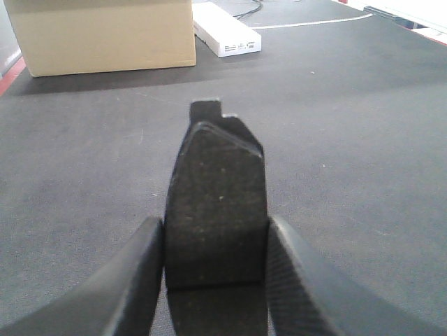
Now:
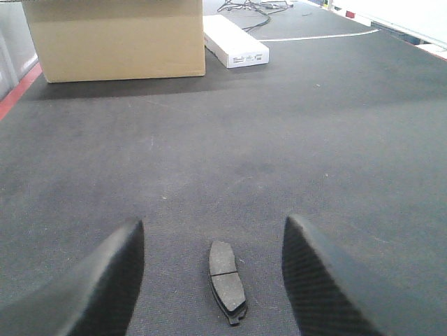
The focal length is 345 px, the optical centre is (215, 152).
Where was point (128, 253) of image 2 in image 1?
on the gripper
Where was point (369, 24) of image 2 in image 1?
[362, 9]
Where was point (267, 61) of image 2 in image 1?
[259, 49]
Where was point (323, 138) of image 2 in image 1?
[318, 127]
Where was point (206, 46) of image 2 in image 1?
[196, 35]
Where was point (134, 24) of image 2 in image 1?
[120, 13]
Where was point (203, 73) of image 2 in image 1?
[194, 63]
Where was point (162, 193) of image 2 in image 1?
[152, 190]
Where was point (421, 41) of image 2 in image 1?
[415, 25]
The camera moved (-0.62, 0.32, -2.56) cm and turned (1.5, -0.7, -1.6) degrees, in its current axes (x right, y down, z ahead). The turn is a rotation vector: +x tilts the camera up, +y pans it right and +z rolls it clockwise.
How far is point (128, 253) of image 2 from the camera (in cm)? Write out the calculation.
Match in image 1: it moves with the camera, so can't triangulate
Depth ≈ 9.4 cm
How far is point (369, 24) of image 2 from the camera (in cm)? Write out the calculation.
Match in image 1: (362, 9)
Lens distortion: small
Corrected for the turn = (362, 9) rotated by (-1.5, 0.7, 1.6) degrees = (369, 23)
Disparity in y = 23 - 24 = -1 px, too small to triangulate
Depth ≈ 146.8 cm
